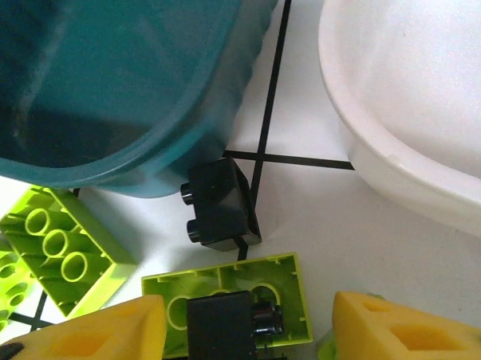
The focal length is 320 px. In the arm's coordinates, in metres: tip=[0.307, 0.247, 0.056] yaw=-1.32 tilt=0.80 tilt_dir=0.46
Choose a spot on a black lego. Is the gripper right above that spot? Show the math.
Black lego: at (225, 326)
Spot straight below the gripper: (247, 310)
Error right in the image: about -0.005 m
Error up in the image: about -0.004 m
Image right, in the arm's axes = (cos(yaw), sin(yaw)) = (cos(-1.32), sin(-1.32)) = (0.248, -0.969)
Image up, in the arm's axes = (-sin(yaw), cos(yaw)) = (0.969, 0.248)
Move = error right * image right + error up * image up = -0.005 * (0.248, -0.969) + (-0.004) * (0.969, 0.248) = (-0.005, 0.004) m
New position = tip + move = (0.307, 0.247) + (-0.005, 0.004) = (0.302, 0.251) m
Length of the move = sqrt((-0.005)^2 + 0.004^2) = 0.006 m
Lined up (within 0.02 m)? 0.006 < 0.02, so yes
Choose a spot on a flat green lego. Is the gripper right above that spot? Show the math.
Flat green lego: at (289, 306)
Spot straight below the gripper: (247, 310)
Error right in the image: about 0.010 m
Error up in the image: about 0.000 m
Image right, in the arm's axes = (cos(yaw), sin(yaw)) = (cos(-1.32), sin(-1.32)) = (0.248, -0.969)
Image up, in the arm's axes = (-sin(yaw), cos(yaw)) = (0.969, 0.248)
Move = error right * image right + error up * image up = 0.010 * (0.248, -0.969) + 0.000 * (0.969, 0.248) = (0.002, -0.010) m
New position = tip + move = (0.307, 0.247) + (0.002, -0.010) = (0.309, 0.237) m
Length of the move = sqrt(0.002^2 + (-0.010)^2) = 0.010 m
Lined up (within 0.02 m)? 0.010 < 0.02, so yes
